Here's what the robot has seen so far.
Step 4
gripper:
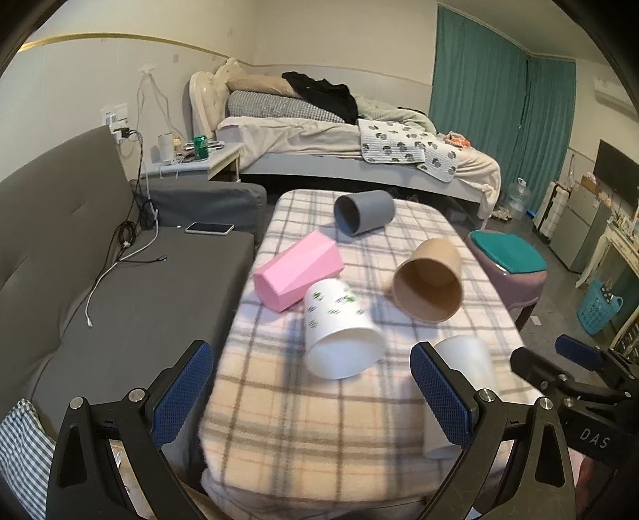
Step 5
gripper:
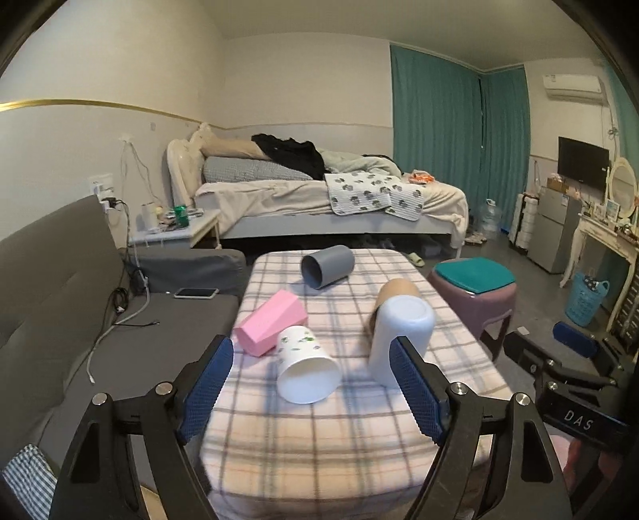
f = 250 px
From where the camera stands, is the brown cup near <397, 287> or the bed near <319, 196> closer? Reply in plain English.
Looks like the brown cup.
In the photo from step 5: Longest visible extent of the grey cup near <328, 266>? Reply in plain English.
Looks like 116 mm.
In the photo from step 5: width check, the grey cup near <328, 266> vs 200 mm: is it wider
No.
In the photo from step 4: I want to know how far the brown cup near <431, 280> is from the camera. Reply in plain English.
Roughly 325 mm from the viewpoint.
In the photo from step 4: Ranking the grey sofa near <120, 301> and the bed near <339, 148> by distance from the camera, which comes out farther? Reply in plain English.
The bed, it's more distant.
